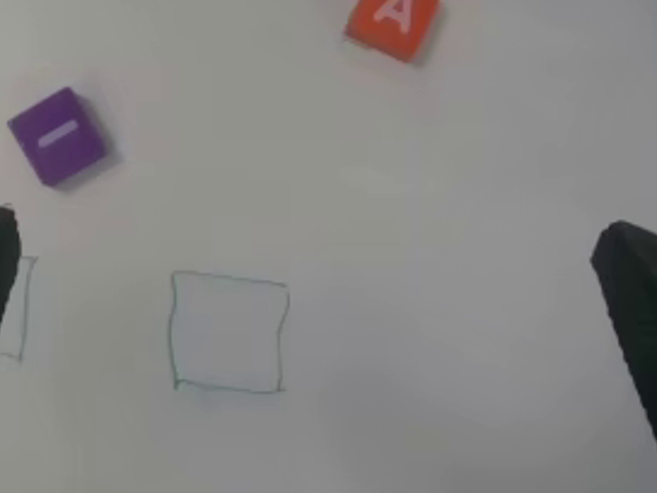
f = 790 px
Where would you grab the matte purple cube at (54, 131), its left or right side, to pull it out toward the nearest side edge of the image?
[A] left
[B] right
A
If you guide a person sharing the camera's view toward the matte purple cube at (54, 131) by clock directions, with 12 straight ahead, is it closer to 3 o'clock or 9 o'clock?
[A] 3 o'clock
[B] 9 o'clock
B
